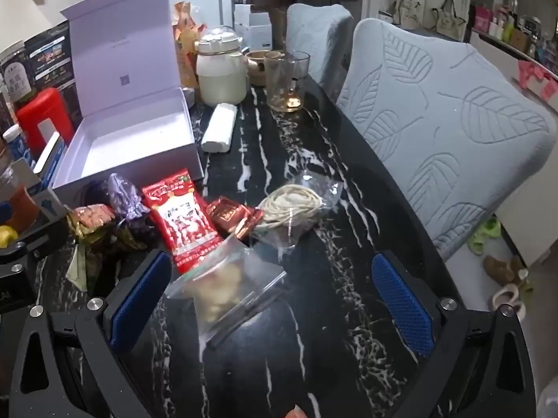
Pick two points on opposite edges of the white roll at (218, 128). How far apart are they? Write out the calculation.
True span ≈ 4.4 cm
Edges: (207, 126), (233, 131)
Apparent span = √((233 − 207)² + (131 − 126)²) = 26 px
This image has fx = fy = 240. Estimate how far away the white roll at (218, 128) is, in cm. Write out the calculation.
Depth = focal length × true span ÷ apparent span = 240 × 4.4 ÷ 26 = 40.6 cm
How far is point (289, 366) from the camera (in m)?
0.159
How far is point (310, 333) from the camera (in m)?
0.182
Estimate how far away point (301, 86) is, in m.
0.429
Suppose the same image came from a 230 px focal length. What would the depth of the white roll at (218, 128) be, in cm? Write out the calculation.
Depth = focal length × true span ÷ apparent span = 230 × 4.4 ÷ 26 = 38.9 cm
